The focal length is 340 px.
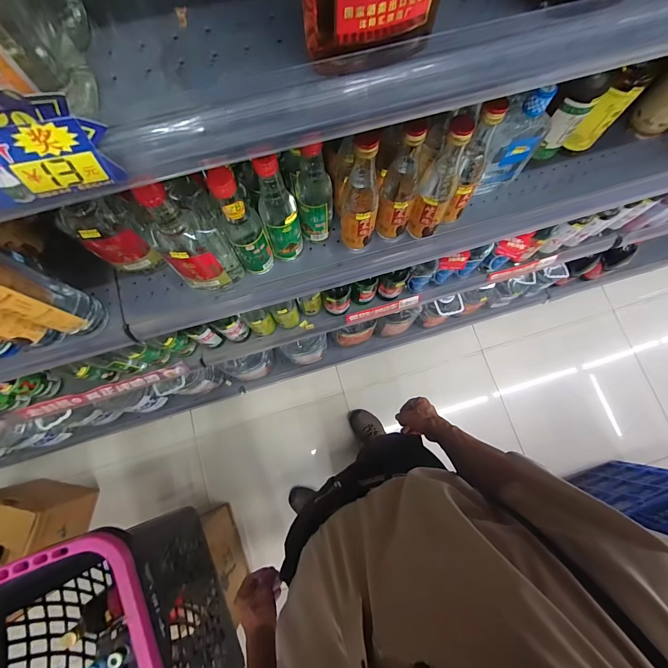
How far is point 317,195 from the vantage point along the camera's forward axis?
1.585 feet

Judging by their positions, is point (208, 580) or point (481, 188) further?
point (208, 580)

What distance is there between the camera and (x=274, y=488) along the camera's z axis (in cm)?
127.2

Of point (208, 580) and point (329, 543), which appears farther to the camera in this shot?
point (208, 580)

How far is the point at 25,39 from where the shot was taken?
18.5cm

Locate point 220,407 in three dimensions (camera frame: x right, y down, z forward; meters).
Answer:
(-0.452, 0.295, 1.351)

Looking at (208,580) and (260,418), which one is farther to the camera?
(260,418)

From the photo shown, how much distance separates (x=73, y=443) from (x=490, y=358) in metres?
2.085

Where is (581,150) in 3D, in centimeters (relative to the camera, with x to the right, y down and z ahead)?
(45.2, -33.5, 61.8)

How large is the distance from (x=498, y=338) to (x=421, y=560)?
1980 mm

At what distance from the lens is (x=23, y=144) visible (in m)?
0.219

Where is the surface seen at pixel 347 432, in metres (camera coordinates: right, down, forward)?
(0.051, 0.384, 1.324)

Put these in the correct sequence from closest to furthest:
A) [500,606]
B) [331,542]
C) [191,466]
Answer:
1. [500,606]
2. [331,542]
3. [191,466]

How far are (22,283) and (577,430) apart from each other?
6.361ft

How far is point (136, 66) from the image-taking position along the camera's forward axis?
0.248m

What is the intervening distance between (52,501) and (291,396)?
0.860 metres

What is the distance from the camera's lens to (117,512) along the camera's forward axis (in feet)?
4.036

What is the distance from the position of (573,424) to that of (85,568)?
6.183 feet

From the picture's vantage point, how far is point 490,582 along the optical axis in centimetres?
21.8

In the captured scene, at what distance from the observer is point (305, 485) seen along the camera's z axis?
127.8 centimetres

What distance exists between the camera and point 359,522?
36.3 cm

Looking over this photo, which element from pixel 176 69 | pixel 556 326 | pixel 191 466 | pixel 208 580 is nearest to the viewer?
pixel 176 69

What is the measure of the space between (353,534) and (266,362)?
77.8cm
